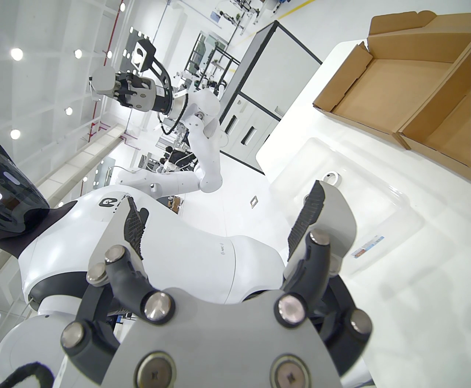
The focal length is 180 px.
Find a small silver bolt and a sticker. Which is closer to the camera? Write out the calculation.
Small silver bolt: pixel (72, 334), depth ≈ 5.8 cm
Sticker: pixel (372, 243), depth ≈ 33.4 cm
Compare the depths: 5.8 < 33.4
Closer: small silver bolt
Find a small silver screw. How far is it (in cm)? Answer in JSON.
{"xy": [157, 305], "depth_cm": 5.3}
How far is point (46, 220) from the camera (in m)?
0.368
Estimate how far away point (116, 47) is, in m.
4.166
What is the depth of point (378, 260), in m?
0.314
